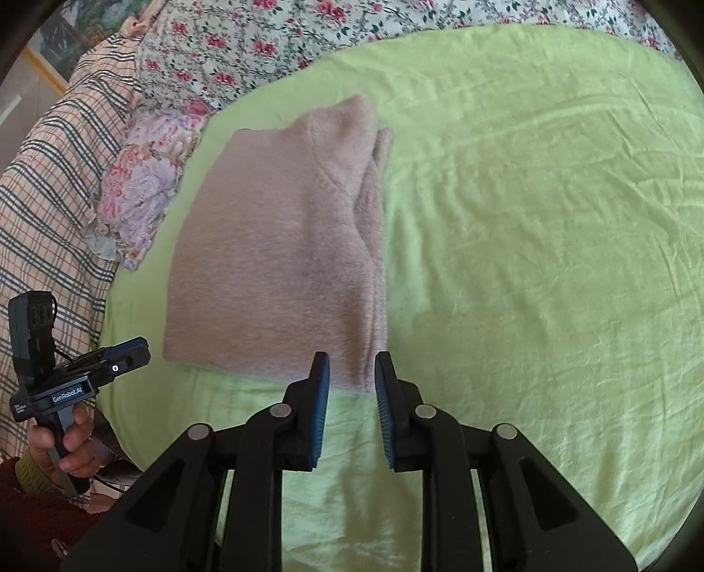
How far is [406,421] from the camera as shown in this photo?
7.5 centimetres

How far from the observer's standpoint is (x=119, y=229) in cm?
44.9

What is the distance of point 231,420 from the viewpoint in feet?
0.66

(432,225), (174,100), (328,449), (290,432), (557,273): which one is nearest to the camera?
(290,432)

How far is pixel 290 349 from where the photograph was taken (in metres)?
0.18

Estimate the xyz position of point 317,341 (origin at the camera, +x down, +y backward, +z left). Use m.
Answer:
(0.031, -0.171, 0.021)

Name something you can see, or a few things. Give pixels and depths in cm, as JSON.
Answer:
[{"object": "floral pillow", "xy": [141, 188], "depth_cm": 44.5}]

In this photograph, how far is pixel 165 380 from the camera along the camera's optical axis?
249mm

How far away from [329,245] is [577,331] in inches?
6.44

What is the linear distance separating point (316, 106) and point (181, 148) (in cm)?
39.0

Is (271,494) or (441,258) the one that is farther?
(441,258)

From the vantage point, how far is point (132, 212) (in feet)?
1.44

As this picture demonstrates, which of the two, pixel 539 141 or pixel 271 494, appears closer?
pixel 271 494

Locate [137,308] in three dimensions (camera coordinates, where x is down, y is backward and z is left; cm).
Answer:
(2.6, -37.1, 37.0)

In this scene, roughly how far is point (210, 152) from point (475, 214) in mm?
507

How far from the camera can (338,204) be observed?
176 millimetres

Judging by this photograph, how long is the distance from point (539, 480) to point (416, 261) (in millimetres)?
169

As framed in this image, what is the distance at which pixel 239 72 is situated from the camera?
379mm
